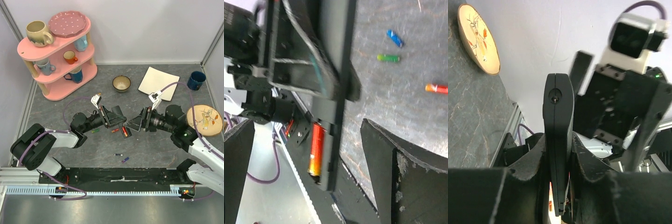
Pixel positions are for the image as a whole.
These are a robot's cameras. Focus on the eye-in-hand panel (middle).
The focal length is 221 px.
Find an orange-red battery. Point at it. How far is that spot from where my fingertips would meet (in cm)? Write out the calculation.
Where the fingertips would meet: pixel (306, 123), depth ≈ 14.9 cm
Orange-red battery: pixel (316, 149), depth ≈ 17.6 cm
Forward = object depth − fingertip depth = 17.6 − 14.9 = 2.7 cm
Right of the fingertips ≈ 0.8 cm
Down from the fingertips ≈ 2.4 cm
Distance = √(forward² + right² + down²) = √(2.7² + 0.8² + 2.4²) = 3.7 cm
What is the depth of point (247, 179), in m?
0.695
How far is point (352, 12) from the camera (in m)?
0.147
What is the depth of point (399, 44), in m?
0.369
